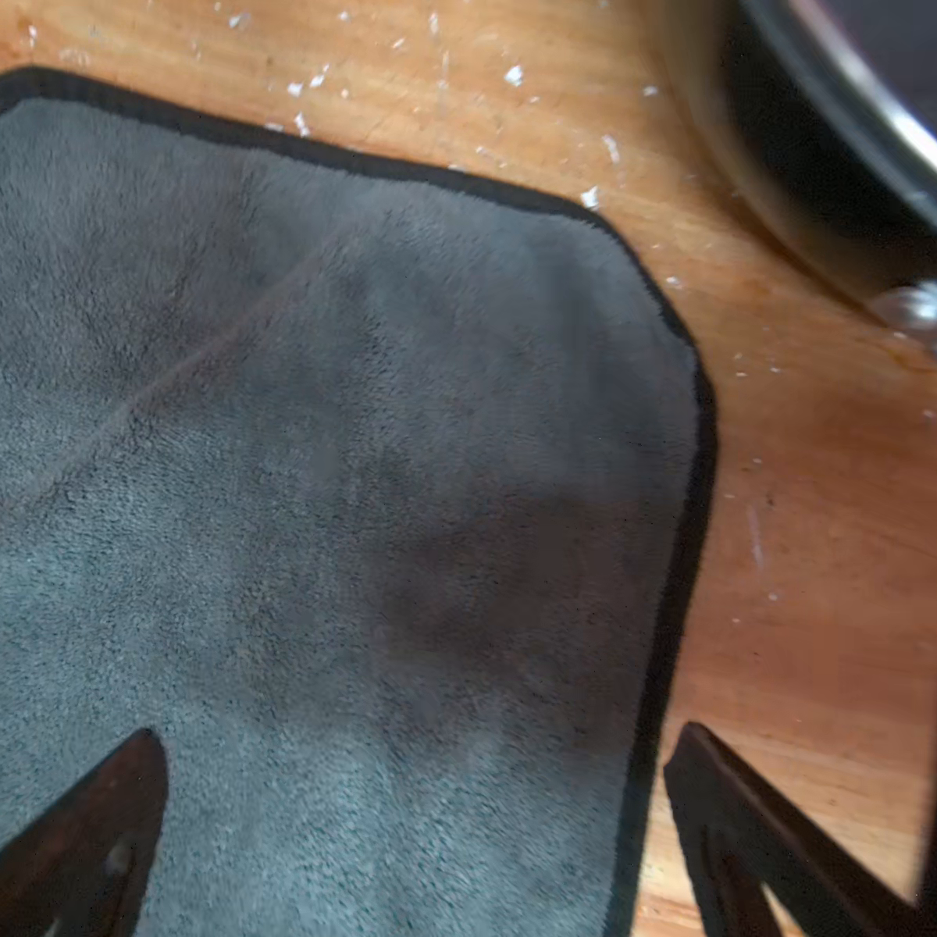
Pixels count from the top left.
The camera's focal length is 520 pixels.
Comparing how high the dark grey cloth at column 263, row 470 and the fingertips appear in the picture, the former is higher.
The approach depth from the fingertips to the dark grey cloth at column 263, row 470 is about 0.090m.
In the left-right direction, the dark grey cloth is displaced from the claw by 0.053m left.
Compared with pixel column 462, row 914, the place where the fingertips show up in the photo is higher.
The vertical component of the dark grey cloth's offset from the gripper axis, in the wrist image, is 0.007m up.
